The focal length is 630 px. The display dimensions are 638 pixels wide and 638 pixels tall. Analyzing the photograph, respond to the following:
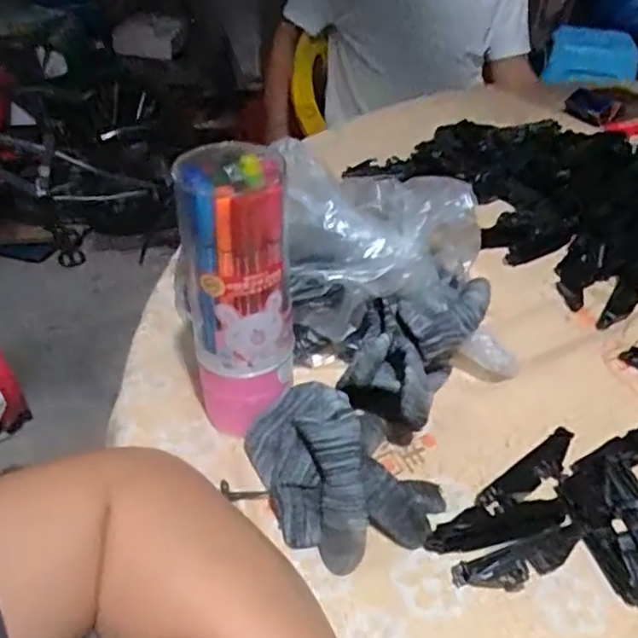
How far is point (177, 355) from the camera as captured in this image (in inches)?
17.98

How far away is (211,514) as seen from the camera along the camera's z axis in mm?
315

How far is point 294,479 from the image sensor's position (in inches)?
13.53

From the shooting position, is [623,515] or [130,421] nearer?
[623,515]

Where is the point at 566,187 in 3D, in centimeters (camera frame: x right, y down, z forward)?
(24.0, -12.8, 61.0)

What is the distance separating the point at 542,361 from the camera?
18.23 inches

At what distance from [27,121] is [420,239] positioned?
132.0cm

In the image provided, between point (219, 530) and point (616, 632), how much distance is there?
20.5 cm

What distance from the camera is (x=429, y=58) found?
137.9cm

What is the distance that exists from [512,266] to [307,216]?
0.23 m

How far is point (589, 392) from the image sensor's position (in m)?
0.43

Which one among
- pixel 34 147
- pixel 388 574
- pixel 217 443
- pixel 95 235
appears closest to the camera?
pixel 388 574

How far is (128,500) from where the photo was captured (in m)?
0.30

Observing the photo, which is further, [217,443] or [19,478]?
[217,443]

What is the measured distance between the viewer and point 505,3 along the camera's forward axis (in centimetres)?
143.9

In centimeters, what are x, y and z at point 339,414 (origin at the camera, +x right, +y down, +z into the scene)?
(1.1, 5.5, 36.1)

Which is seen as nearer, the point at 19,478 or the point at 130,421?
the point at 19,478

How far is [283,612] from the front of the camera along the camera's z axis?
0.958 ft

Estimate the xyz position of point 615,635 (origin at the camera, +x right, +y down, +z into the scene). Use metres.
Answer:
(0.148, 0.159, 0.315)

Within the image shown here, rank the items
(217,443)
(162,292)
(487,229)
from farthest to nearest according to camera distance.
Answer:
(487,229), (162,292), (217,443)

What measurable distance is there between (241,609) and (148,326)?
24.7 cm

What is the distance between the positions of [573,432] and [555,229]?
248mm

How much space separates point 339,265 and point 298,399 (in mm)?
89
